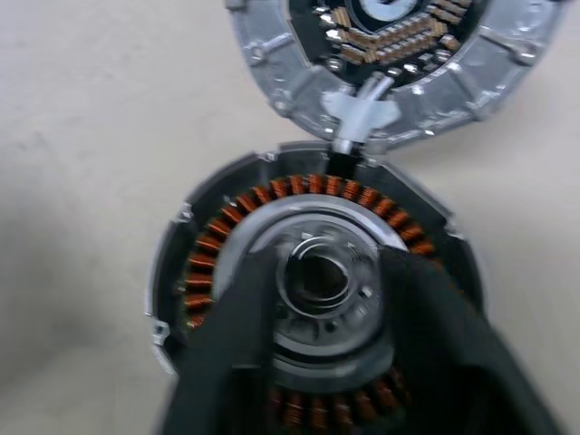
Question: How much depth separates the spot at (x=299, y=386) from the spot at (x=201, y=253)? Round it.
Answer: 0.02 m

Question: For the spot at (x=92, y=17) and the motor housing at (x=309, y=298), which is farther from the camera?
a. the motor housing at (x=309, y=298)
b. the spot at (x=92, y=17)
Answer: b

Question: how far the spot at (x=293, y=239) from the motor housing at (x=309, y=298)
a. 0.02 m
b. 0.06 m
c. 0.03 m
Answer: a

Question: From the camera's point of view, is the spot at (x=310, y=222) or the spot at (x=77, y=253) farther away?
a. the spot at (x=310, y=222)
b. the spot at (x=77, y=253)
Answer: b

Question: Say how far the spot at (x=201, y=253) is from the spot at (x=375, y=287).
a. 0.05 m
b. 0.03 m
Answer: a

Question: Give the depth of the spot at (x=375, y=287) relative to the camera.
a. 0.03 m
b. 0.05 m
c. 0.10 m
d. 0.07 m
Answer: c

